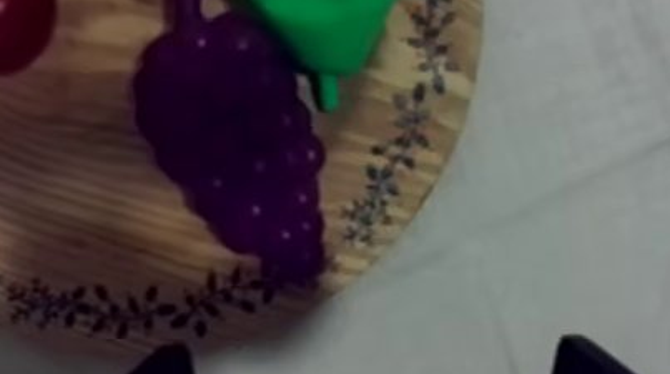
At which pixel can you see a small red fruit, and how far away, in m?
(0,9), 0.226 m

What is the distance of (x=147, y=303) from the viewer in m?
0.282

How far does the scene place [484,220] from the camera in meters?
0.318

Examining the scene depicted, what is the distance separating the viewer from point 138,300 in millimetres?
282

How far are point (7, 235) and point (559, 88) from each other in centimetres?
28.3

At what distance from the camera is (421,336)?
31.7 cm

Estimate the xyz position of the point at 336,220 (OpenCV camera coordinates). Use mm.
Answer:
(1, 15, 294)

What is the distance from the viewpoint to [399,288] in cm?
31.3

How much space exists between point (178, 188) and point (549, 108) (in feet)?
0.622

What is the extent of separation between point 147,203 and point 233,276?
2.05 inches

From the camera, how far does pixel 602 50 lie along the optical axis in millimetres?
324

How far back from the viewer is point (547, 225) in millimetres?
325

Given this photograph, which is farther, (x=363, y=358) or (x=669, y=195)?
(x=669, y=195)

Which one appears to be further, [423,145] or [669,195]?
[669,195]

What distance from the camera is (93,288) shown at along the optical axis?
27.8cm

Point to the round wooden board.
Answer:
(50,180)

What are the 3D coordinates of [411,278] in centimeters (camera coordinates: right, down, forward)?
(3.8, 4.5, 31.4)

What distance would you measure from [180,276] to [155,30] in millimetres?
113

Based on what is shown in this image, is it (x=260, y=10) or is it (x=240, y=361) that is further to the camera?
(x=240, y=361)
